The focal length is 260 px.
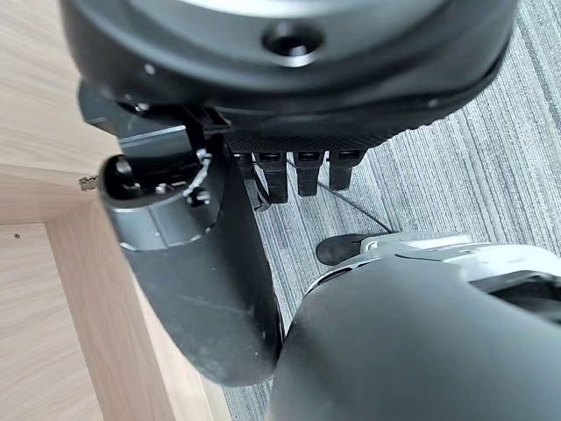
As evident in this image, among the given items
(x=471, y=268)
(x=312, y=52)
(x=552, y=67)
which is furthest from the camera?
(x=552, y=67)

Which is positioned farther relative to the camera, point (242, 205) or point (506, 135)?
point (506, 135)

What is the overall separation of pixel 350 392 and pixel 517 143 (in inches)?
25.90

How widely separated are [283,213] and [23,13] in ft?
1.615

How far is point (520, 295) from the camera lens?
3.76 inches

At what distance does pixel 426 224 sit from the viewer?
0.551 meters

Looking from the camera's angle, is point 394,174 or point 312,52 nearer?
point 312,52

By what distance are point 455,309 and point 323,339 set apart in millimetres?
38

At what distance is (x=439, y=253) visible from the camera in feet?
0.377

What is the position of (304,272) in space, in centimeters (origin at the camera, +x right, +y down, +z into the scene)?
(5.7, 12.5, 61.7)

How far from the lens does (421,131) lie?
54.8 centimetres

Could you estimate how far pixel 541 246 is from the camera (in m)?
0.506

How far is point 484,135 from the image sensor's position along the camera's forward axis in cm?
52.3

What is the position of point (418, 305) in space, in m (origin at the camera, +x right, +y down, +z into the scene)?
(0.040, 0.025, 0.077)

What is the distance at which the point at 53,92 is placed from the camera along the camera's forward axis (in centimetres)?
30.1

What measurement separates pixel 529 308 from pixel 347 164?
8.4cm

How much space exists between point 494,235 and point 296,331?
0.599 metres

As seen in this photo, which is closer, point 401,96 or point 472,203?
point 401,96

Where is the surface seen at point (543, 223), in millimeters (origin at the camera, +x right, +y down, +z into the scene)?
(504, 9, 503)

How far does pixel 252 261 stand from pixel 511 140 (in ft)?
2.152

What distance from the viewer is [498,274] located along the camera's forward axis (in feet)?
0.322

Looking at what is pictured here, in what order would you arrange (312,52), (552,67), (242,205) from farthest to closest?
(552,67), (242,205), (312,52)

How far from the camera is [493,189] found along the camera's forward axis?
522 millimetres
